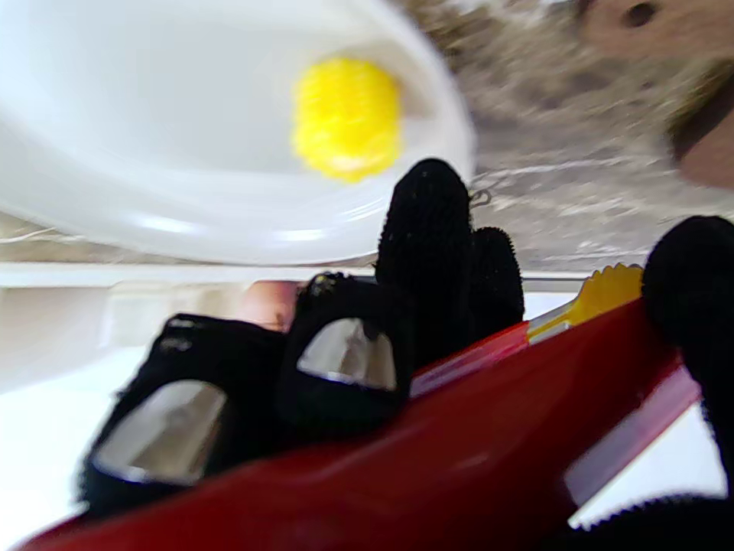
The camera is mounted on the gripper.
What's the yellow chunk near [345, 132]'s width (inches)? 1.6 in
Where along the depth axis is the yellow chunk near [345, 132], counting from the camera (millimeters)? 158 mm
